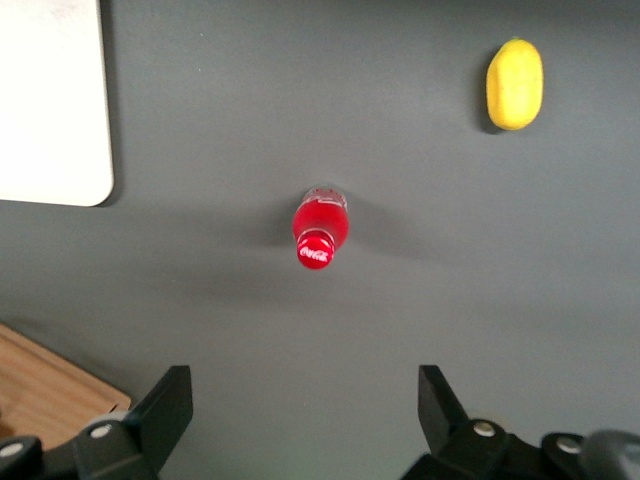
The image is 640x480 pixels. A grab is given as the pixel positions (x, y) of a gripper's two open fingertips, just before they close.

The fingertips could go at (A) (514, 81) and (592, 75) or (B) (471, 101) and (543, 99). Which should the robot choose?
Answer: B

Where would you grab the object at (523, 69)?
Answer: [[469, 91], [546, 81]]

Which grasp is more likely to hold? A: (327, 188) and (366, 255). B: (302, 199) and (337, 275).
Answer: B

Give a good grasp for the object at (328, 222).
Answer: [[285, 227], [348, 238]]

